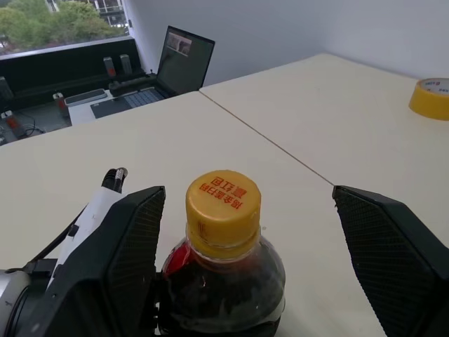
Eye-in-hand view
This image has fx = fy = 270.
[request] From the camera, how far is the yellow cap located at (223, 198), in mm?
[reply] I'd estimate 93 millimeters.
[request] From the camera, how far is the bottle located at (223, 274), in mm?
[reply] I'd estimate 108 millimeters.
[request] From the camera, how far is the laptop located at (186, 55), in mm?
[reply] I'd estimate 851 millimeters.
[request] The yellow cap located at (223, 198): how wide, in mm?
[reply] 25 millimeters, roughly.
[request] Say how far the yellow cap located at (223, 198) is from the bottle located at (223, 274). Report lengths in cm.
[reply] My estimate is 3.5 centimeters.
